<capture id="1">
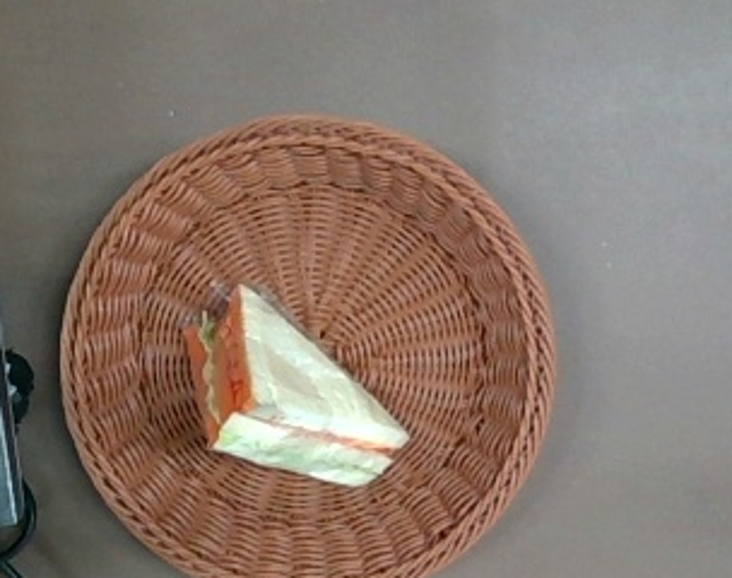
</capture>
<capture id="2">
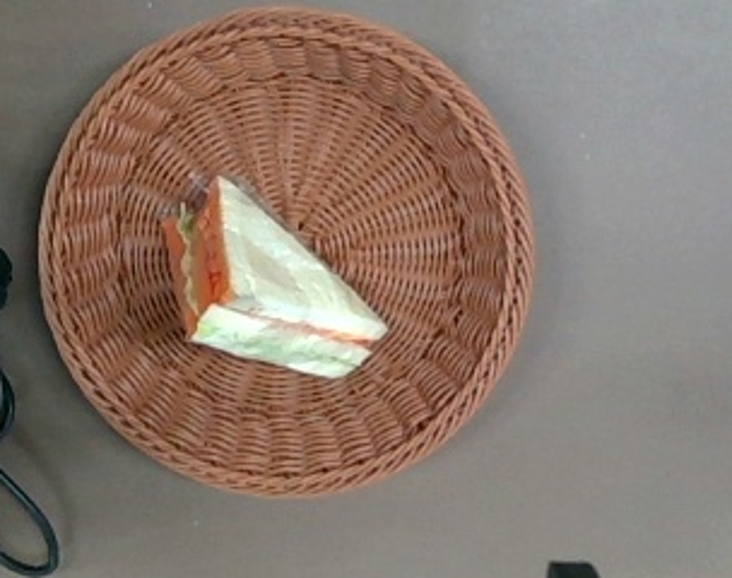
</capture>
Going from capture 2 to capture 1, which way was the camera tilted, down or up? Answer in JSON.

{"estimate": "up"}

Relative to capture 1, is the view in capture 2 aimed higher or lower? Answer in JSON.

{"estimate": "lower"}

